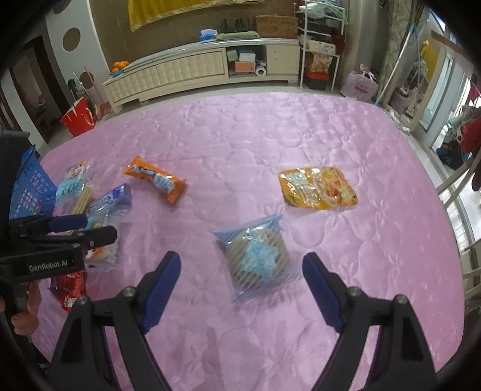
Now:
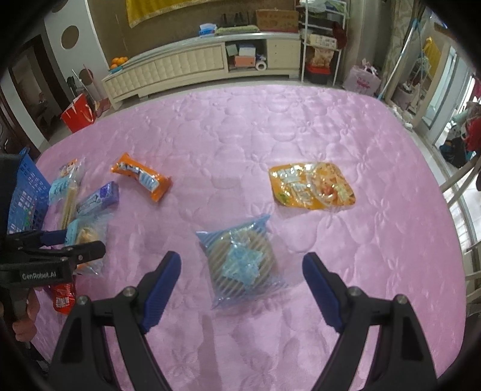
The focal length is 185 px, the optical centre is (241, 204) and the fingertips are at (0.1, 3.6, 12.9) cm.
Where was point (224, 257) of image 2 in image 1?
[243, 253]
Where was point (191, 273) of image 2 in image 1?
[209, 269]
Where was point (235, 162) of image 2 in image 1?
[247, 166]
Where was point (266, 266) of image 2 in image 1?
[281, 261]
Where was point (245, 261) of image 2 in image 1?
[263, 256]
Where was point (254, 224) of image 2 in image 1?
[269, 223]
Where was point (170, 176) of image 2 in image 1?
[185, 179]
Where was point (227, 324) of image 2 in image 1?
[245, 317]
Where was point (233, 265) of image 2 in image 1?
[251, 260]
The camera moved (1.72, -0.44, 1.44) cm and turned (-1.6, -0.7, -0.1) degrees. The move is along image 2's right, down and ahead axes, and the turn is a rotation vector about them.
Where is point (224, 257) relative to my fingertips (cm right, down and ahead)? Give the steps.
In image 1: (243, 253)
Lens distortion: small
With the camera's turn undone = (243, 253) rotated by (1.6, 0.7, 0.1) degrees = (245, 248)
Disparity in x = 245 - 224 = 21 px
Pixels from centre = 245 - 241 = 4 px
Depth = (focal length * move right - pixels from centre * move ahead) / disparity = (185 * 1.72 - 4 * 1.44) / 21 = (318.2 - 5.76) / 21 = 312.44 / 21 = 14.9 cm
Right of the camera: about -1.4 cm
Down from the camera: about 4.5 cm
Offset = (right, down, depth) - fingertips = (-1.4, 4.5, 14.9) - (0.1, 3.6, 12.9) = (-1.5, 0.9, 2.0) cm
Between the fingers? no
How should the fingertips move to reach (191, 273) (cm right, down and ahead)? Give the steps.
In image 1: (209, 269)
Lens distortion: too large to triangulate
Depth by eye: about 15.7 cm
Right of the camera: about -4.6 cm
Down from the camera: about 6.4 cm
Offset = (right, down, depth) - fingertips = (-4.6, 6.4, 15.7) - (0.1, 3.6, 12.9) = (-4.7, 2.8, 2.8) cm
Between the fingers? no
